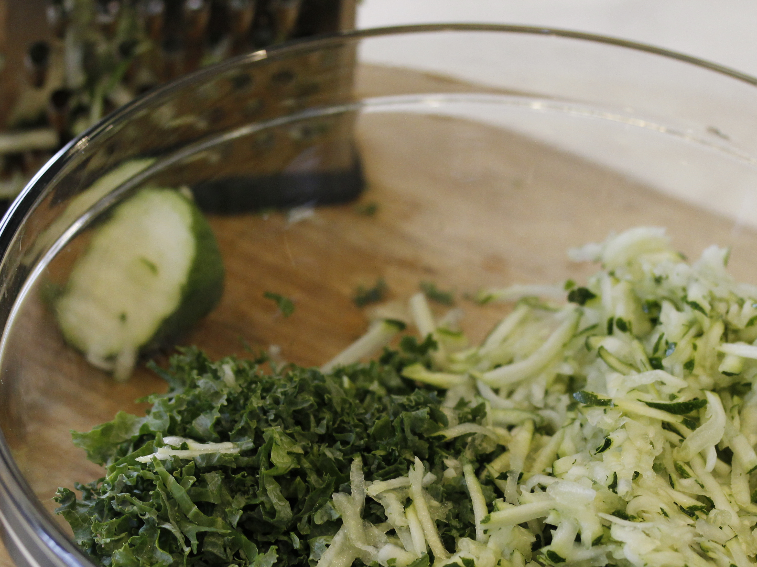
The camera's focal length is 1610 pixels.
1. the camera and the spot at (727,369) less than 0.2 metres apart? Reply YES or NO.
NO
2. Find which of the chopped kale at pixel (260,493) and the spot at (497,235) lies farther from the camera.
Farther: the spot at (497,235)
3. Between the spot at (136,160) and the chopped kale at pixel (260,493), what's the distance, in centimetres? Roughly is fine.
Close to 11 centimetres.
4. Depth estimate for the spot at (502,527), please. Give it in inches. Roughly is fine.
Looks like 14 inches.
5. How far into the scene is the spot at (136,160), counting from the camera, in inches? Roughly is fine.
Close to 17 inches.
